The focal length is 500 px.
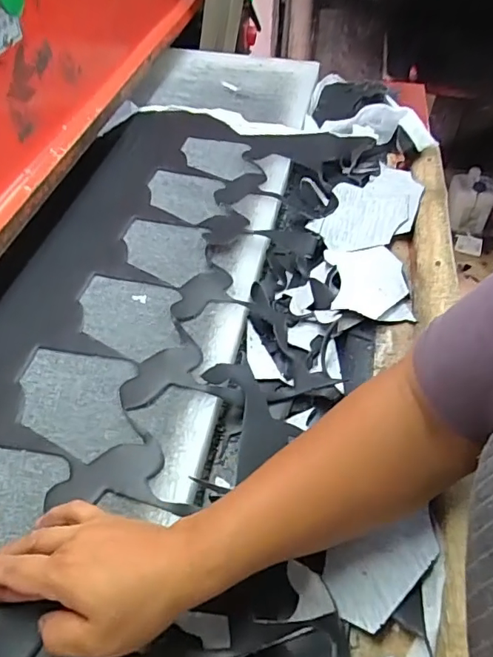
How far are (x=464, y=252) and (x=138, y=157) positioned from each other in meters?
1.796

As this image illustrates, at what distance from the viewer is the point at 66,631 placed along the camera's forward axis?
12.11 inches

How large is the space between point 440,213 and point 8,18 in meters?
0.529

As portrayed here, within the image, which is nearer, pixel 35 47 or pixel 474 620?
pixel 474 620

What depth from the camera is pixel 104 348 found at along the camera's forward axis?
51.1 centimetres

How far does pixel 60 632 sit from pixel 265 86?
88.6 centimetres

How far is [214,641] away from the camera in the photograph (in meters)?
0.370

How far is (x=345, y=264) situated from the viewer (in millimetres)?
610

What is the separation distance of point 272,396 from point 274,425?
34 mm

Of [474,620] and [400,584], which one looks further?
[400,584]

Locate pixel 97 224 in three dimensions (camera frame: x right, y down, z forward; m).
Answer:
(-0.191, -0.133, 0.646)

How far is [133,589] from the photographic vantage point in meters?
0.309

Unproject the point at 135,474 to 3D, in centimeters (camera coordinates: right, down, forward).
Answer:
(-9.3, 12.3, 42.2)

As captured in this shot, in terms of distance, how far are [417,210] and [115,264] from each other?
39.5cm

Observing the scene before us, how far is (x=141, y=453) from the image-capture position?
436 millimetres

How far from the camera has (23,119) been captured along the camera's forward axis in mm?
565

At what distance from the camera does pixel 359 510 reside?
0.353 meters

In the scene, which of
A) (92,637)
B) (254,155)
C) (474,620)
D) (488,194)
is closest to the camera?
(474,620)

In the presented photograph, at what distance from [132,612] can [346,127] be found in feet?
2.396

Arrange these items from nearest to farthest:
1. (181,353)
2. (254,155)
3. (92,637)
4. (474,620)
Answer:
(474,620)
(92,637)
(181,353)
(254,155)

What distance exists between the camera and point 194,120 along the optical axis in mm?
831

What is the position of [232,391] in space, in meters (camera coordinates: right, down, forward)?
(-0.014, 0.061, 0.487)

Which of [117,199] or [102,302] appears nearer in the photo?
[102,302]
